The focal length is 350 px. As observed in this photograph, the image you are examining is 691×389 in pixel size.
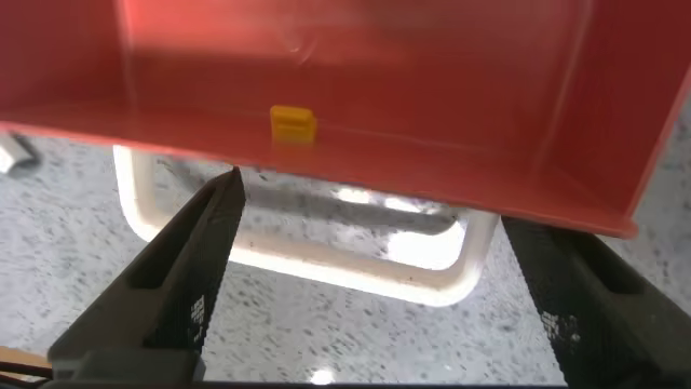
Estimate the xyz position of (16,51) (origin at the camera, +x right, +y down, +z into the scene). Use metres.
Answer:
(-0.110, -0.050, 0.117)

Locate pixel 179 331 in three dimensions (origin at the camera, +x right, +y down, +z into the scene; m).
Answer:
(-0.036, 0.029, 0.077)

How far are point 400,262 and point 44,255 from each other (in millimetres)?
225

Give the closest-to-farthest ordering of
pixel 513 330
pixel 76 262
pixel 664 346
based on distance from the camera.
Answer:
pixel 664 346
pixel 513 330
pixel 76 262

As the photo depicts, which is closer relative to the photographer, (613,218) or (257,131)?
(613,218)

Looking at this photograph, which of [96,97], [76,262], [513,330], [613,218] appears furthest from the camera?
[76,262]

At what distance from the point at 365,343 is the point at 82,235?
0.181 metres

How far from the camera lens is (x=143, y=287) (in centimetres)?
7.8

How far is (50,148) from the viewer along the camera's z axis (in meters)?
0.195

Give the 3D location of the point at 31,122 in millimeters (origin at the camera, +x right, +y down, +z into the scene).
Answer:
(-102, -25, 113)

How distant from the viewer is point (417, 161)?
0.122 meters

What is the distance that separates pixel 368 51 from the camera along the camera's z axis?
0.460 feet

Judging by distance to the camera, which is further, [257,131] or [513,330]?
[513,330]

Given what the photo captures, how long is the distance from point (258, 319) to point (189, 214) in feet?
0.412

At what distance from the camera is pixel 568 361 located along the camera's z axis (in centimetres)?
8.4

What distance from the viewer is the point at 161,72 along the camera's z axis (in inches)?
6.23

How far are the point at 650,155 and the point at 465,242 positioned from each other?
0.079 meters

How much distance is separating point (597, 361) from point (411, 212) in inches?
3.84

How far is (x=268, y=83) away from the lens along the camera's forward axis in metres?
0.151

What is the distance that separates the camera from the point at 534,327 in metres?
0.171

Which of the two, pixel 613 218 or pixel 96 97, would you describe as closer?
pixel 613 218

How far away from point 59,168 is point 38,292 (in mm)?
99

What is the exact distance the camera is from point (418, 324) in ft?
0.601
